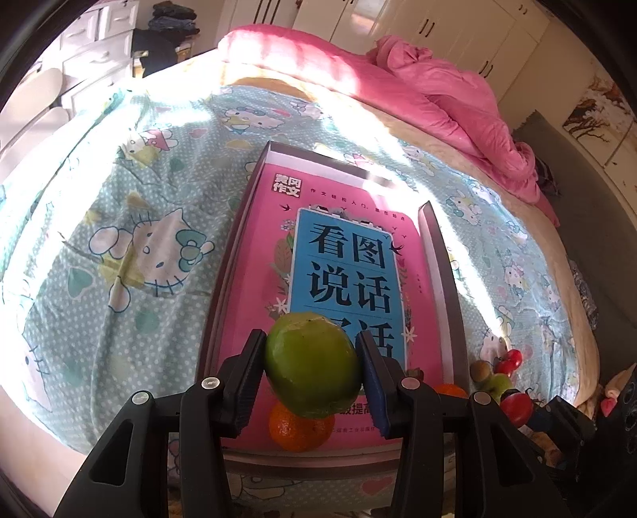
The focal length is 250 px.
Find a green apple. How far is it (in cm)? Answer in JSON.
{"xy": [312, 364], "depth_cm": 9.2}
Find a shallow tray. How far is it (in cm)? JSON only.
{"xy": [228, 279], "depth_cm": 18.4}
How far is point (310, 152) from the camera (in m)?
0.26
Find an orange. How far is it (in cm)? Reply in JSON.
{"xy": [298, 428], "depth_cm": 12.2}
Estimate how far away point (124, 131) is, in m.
0.20
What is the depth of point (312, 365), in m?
0.09
